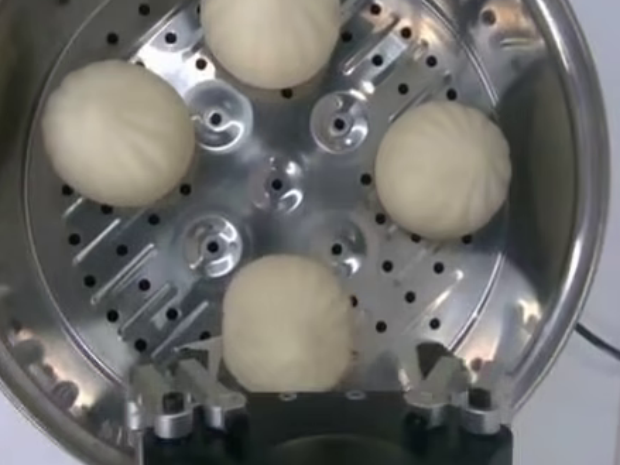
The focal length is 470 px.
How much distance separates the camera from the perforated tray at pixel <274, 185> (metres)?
0.272 m or so.
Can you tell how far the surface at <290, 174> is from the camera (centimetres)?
27.2 cm, roughly.
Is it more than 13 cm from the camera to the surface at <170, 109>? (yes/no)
yes
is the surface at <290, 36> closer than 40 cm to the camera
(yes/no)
yes
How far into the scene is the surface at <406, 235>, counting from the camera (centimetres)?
That's 27.8 cm.
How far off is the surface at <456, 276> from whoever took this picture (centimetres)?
The depth is 27.7 cm.
